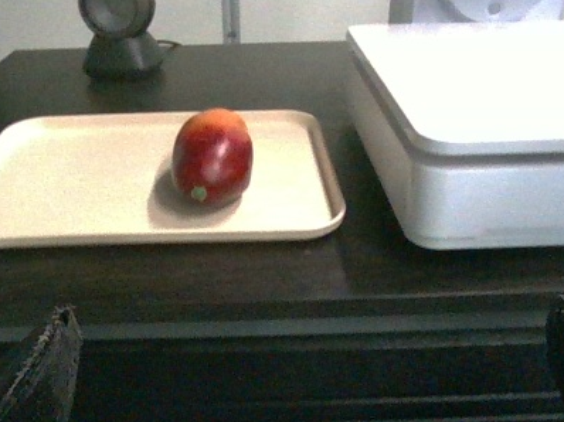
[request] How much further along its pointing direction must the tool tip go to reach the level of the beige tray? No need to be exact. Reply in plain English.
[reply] The beige tray lies ahead of the gripper tips, along the gripper axis, by 342 millimeters.
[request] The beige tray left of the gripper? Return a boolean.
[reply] True
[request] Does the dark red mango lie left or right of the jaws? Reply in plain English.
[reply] To line up with the dark red mango, the gripper must shift left.
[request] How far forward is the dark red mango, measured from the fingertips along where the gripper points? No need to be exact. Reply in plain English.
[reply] Along the tool axis, the dark red mango sits beyond the tool tip by 294 millimeters.
